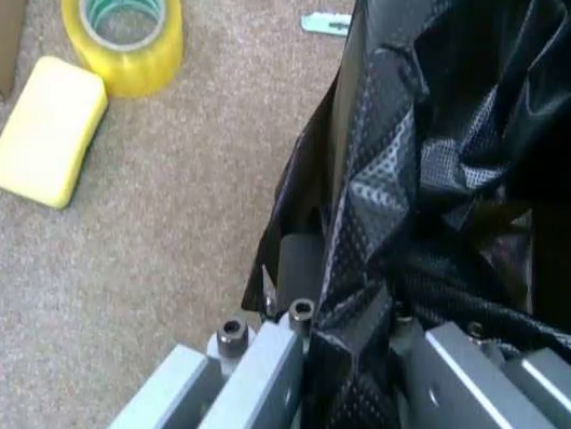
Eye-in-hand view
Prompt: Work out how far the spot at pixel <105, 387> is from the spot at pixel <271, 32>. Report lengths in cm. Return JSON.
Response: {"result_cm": 36.2}

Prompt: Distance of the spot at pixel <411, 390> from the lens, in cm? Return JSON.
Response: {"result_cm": 8.6}

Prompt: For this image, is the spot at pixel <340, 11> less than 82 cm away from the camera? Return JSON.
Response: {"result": true}

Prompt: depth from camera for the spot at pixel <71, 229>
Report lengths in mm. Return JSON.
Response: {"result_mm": 353}

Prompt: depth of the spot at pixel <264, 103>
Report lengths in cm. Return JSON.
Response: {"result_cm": 43.5}

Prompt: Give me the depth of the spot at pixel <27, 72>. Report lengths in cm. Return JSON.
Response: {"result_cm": 39.1}

